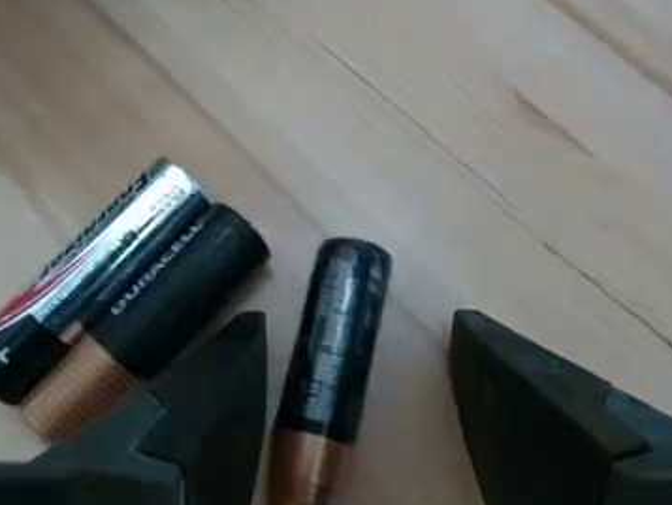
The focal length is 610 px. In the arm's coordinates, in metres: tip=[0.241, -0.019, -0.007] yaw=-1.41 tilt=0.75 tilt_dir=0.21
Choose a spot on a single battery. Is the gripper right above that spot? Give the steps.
Single battery: pixel (322, 387)
Going straight down, the gripper lands at: (358, 338)
Offset right in the picture ~ -0.007 m
Offset up in the picture ~ -0.009 m
Picture right, in the arm's axes = (cos(yaw), sin(yaw)) = (cos(-1.41), sin(-1.41)) = (0.160, -0.987)
Picture up, in the arm's axes = (-sin(yaw), cos(yaw)) = (0.987, 0.160)
Move = offset right * picture right + offset up * picture up = -0.007 * (0.160, -0.987) + (-0.009) * (0.987, 0.160) = (-0.010, 0.005) m
Goal = tip + move = (0.241, -0.019) + (-0.010, 0.005) = (0.231, -0.014) m
Length of the move = sqrt((-0.010)**2 + 0.005**2) = 0.011 m
Lined up (within 0.02 m)? 0.011 < 0.02, so yes
